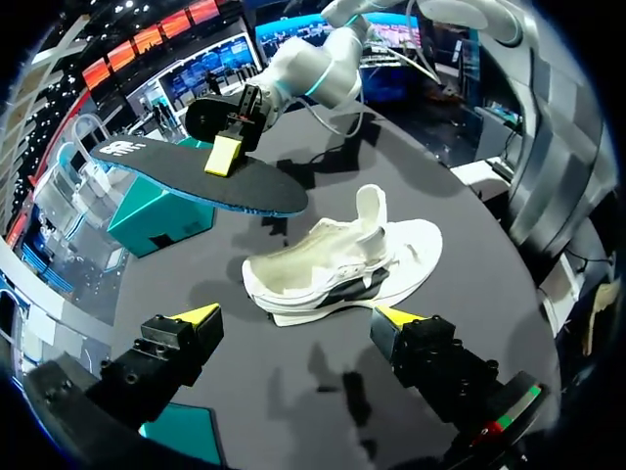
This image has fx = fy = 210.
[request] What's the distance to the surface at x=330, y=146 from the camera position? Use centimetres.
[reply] Around 57 cm.
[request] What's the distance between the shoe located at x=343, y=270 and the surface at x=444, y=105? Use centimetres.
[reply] Around 383 cm.
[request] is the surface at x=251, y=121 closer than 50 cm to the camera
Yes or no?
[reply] Yes.
